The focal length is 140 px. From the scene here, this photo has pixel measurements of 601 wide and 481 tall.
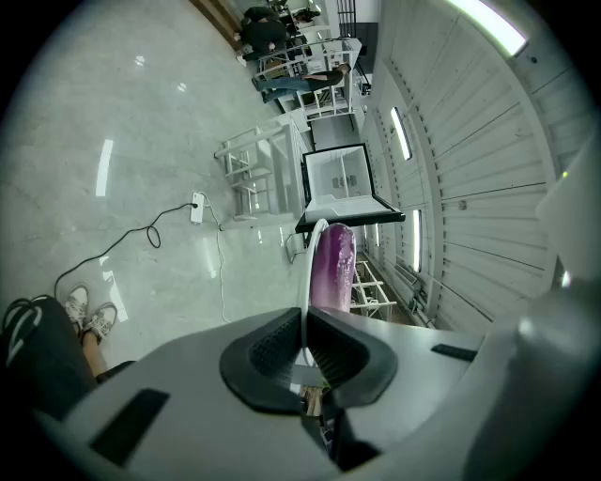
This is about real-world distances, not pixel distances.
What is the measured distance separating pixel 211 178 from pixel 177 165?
33.8 centimetres

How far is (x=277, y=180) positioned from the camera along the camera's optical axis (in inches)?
40.84

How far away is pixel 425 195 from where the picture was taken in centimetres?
222.5

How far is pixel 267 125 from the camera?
3.520 feet

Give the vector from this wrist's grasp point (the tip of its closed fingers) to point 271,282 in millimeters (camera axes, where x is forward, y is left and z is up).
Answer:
(1816, 427, -567)

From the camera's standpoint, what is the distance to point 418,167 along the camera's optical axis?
2.259 meters

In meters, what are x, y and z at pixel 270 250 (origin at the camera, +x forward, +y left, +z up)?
(2.030, 0.447, -0.176)

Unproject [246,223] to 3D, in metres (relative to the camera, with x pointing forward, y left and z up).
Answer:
(1.090, 0.441, 0.122)

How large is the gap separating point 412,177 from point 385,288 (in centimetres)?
323.4

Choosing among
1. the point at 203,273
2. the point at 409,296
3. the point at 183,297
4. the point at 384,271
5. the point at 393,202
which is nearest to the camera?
the point at 183,297

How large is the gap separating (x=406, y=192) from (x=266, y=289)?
382.1cm

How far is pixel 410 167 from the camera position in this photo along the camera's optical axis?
2.552 metres

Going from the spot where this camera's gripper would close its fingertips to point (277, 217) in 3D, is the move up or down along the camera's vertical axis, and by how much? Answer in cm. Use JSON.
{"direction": "up", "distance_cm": 20.2}

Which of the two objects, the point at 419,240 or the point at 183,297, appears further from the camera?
the point at 419,240

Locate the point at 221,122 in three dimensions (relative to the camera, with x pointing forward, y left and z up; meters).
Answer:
(1.133, 0.852, 1.228)

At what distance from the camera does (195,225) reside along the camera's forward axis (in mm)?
911

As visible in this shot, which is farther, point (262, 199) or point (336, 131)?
point (336, 131)

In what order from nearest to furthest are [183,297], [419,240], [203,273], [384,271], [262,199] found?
[183,297], [203,273], [262,199], [419,240], [384,271]

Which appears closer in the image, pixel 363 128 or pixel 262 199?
pixel 262 199

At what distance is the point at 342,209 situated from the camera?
66.8 cm

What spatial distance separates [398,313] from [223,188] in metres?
3.972

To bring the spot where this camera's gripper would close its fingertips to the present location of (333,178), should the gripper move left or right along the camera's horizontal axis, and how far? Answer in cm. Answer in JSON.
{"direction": "right", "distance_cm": 26.0}

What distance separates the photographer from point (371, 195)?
810 millimetres

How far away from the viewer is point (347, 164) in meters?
1.069

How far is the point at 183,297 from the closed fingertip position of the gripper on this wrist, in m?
1.067

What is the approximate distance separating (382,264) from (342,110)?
5.065m

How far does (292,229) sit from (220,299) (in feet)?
6.893
